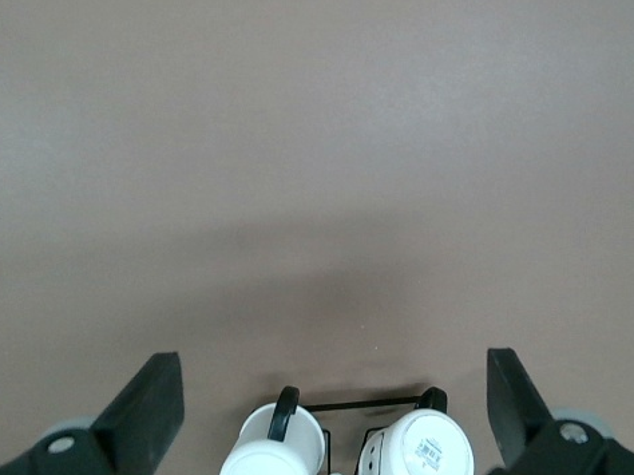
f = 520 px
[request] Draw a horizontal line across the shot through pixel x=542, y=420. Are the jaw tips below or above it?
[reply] above
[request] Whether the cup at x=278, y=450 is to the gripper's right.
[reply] no
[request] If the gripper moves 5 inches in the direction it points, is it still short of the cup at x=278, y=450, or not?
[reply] yes
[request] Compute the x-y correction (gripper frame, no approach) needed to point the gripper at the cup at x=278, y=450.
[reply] 2.8 inches left, 9.5 inches down
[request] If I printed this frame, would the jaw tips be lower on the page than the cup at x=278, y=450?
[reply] no
